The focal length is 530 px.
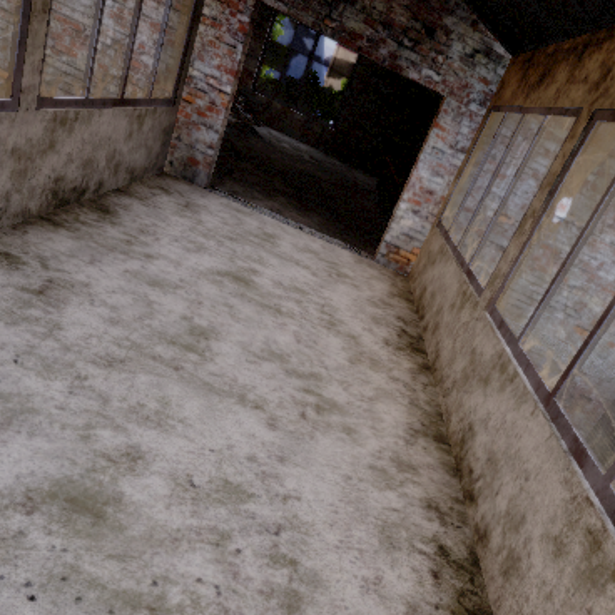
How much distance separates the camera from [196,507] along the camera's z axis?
2.34 metres

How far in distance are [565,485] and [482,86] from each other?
575cm

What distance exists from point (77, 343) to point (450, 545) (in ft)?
7.70

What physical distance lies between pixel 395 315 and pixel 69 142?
3.27 metres

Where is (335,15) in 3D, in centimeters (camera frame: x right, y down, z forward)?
(38, -326, 663)

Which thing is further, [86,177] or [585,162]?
[585,162]

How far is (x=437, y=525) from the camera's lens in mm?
2752

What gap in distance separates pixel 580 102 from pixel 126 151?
4.31m

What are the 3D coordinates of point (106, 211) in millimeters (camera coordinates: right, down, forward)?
(-1771, -814, 5320)

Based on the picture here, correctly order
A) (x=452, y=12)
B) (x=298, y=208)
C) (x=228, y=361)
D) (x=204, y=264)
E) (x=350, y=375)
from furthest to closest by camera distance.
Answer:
(x=298, y=208), (x=452, y=12), (x=204, y=264), (x=350, y=375), (x=228, y=361)

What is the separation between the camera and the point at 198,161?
7341 millimetres

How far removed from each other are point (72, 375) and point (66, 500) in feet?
2.92

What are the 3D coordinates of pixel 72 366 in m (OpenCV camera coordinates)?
(-1.21, 0.34, 2.99)

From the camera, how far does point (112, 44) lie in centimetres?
702

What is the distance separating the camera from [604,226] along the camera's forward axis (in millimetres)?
7006

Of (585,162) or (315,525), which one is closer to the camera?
(315,525)

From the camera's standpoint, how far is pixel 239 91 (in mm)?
16798

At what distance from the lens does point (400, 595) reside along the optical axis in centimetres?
222

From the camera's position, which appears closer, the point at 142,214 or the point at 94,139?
the point at 94,139

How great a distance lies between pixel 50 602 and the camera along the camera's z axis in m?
1.77

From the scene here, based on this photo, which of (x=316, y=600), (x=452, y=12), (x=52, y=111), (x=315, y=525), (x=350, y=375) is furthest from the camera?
(x=452, y=12)

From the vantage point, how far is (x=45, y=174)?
180 inches

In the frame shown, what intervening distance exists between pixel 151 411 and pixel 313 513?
100cm
